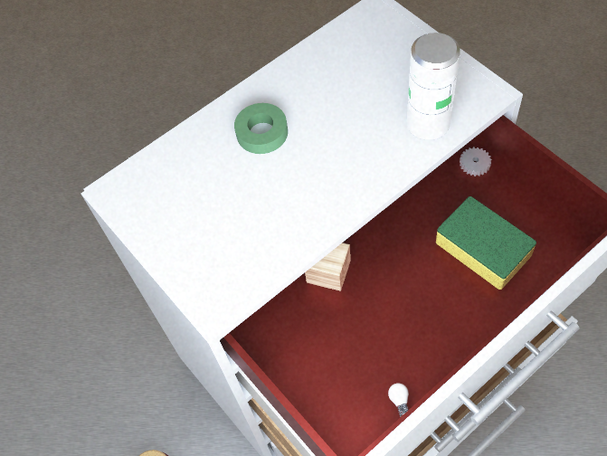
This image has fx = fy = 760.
From the camera's viewpoint, the closer of the can at (x=431, y=85) and the gear at (x=477, y=166) is the can.
The depth at the block at (x=331, y=269) is 919 mm.
distance from the block at (x=331, y=269) to the gear at (x=477, y=166) is roughly 259 mm
As the crow flies, the can at (x=431, y=85) to the surface at (x=362, y=232) is 232 mm.
The surface at (x=459, y=189) is at a depth of 1015 mm.
